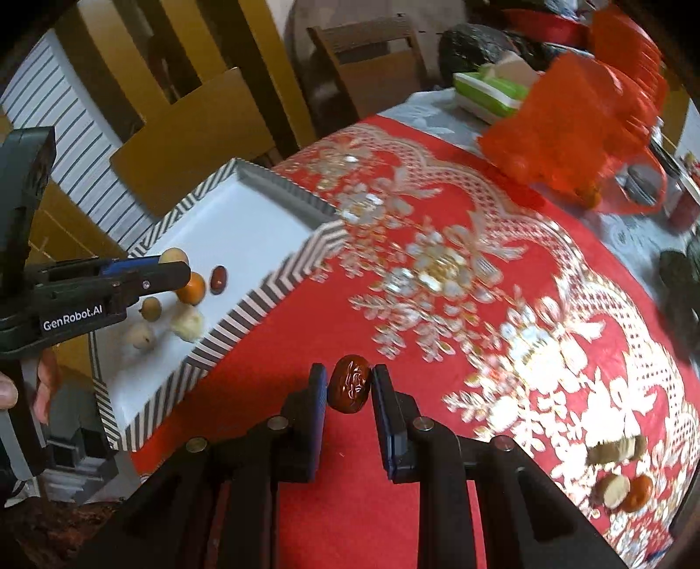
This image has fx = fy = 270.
Query: Please report the distance between the lens and the spot at (145, 219). In cm, please.
Result: 58.2
Query: the depth at the spot at (399, 436) (cm)?
Result: 7.2
Query: What's the depth of the spot at (319, 524) in this frame (cm)?
Result: 14.4
Query: Give the depth of the spot at (355, 332) relative to the camera. In cm, please.
Result: 20.7
Query: How far is it from the spot at (409, 354) over to the spot at (425, 516) (cm)?
Result: 14.8
Query: Between the spot at (409, 354) and the spot at (425, 516), which is nearer the lens?
Result: spot at (425, 516)
Query: So how far away from us is the spot at (386, 237) in this picture (cm)?
Result: 24.2
